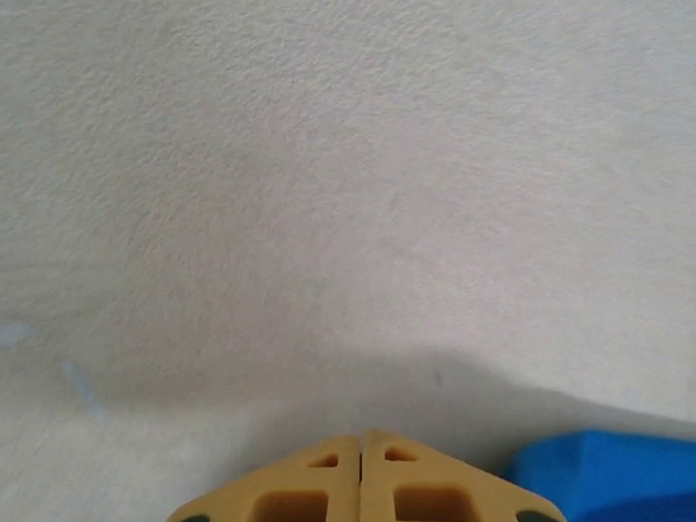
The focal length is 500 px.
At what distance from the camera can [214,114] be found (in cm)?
9.7

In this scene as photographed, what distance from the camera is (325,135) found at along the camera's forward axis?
0.342ft

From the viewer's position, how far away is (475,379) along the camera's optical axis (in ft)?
0.40

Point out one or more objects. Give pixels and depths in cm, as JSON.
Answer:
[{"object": "blue cloth", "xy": [664, 499], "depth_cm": 13.8}]

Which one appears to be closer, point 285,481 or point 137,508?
point 285,481

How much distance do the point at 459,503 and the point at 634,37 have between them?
12.0cm

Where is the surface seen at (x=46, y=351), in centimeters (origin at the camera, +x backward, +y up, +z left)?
(-9.3, -1.7, 5.7)

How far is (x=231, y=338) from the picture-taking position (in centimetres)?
10.4

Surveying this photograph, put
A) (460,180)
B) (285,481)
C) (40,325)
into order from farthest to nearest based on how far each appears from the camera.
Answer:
(460,180)
(40,325)
(285,481)

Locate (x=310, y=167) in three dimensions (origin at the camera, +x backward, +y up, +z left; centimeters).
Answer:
(-10.4, 2.0, 0.8)

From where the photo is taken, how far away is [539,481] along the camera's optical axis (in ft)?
0.41

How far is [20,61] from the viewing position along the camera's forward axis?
87 mm

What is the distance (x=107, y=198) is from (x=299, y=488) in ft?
0.21

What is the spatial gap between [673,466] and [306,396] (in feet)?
0.36

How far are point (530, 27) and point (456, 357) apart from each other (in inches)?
3.14

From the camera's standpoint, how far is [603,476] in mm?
130

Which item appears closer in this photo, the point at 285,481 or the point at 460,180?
the point at 285,481

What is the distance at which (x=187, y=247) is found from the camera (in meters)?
0.10
